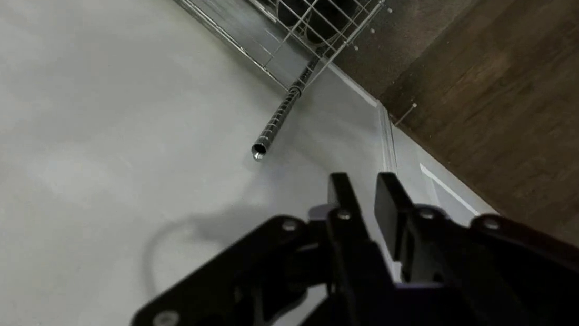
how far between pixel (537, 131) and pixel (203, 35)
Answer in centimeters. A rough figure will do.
125 cm
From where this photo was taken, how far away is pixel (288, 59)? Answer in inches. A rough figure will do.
38 in
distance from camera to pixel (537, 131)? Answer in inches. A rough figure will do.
55 in
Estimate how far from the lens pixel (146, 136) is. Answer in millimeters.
464 mm
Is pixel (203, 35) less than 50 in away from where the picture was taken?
yes
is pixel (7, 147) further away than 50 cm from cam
no
